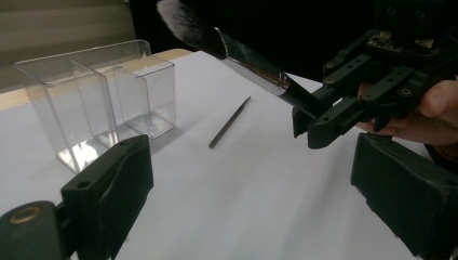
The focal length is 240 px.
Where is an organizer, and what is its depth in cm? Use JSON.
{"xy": [100, 89], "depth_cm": 20.1}
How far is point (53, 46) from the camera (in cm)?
122.1
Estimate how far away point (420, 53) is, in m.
0.17
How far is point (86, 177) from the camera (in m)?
0.06
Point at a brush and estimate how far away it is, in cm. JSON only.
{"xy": [201, 35], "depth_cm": 7.8}
